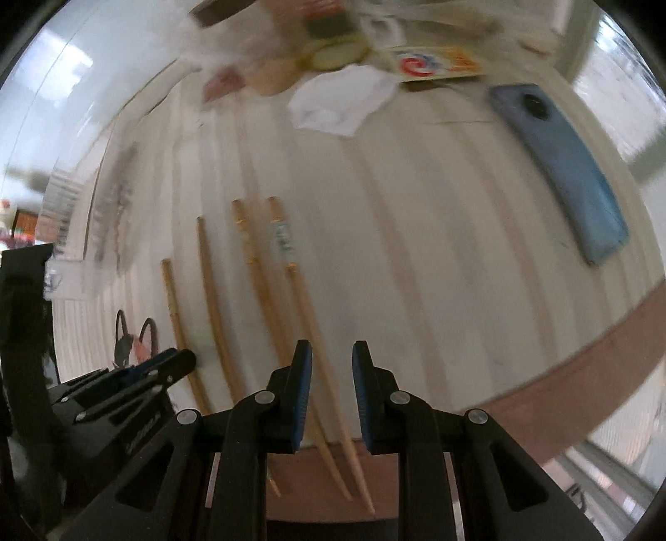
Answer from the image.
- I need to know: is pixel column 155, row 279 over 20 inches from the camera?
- no
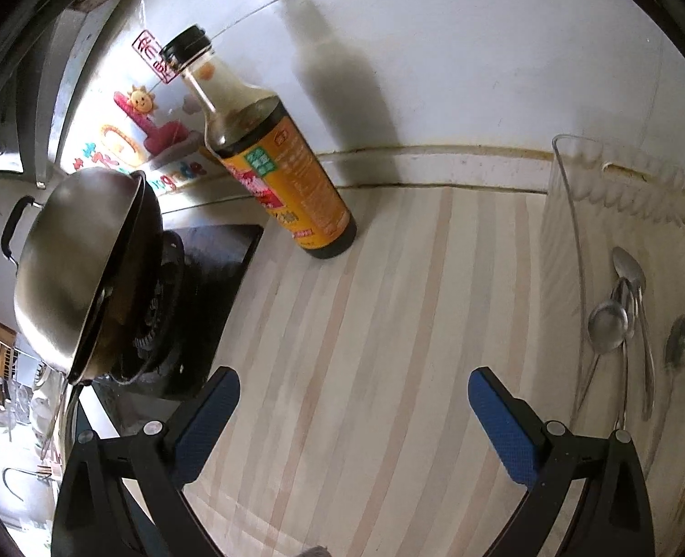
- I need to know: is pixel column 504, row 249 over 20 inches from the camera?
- no
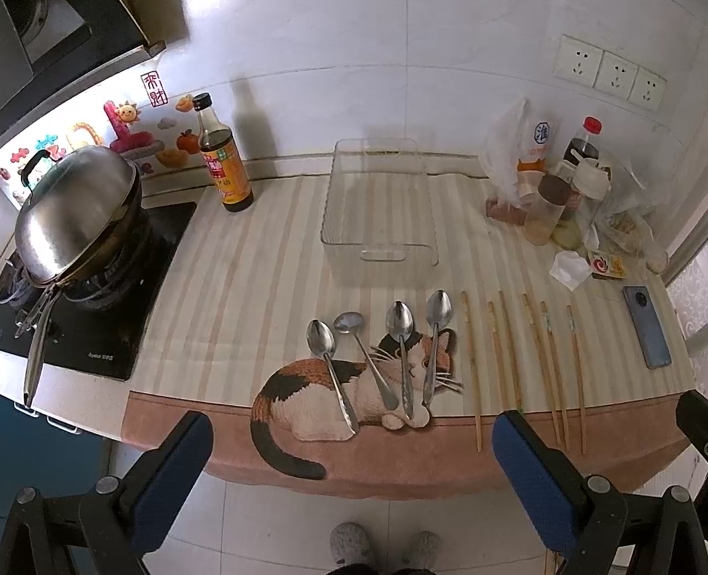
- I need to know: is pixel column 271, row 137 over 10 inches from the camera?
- yes
